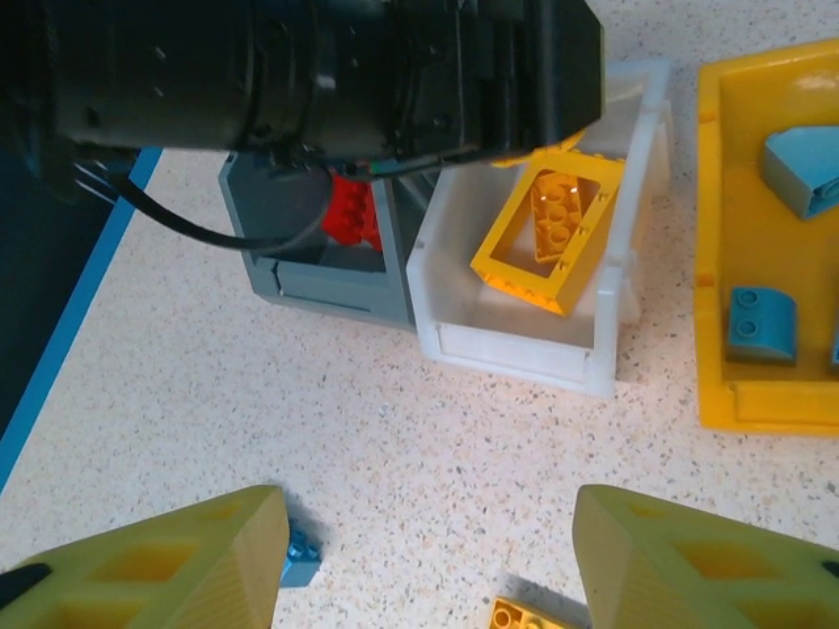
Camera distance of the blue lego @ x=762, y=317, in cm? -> 24.9cm
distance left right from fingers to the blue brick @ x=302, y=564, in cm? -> Left: 7.9cm
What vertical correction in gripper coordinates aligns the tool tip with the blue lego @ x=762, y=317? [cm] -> Down: 3.7cm
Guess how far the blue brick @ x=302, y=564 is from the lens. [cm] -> 32.8cm
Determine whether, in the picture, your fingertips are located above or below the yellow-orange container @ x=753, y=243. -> Below
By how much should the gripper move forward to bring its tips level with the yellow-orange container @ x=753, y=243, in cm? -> 21.2cm
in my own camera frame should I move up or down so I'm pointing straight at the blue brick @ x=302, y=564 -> Down
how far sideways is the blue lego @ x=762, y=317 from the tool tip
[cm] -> Right: 16.5cm
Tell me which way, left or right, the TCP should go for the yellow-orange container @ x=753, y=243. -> Right
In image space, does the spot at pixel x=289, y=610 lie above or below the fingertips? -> Below
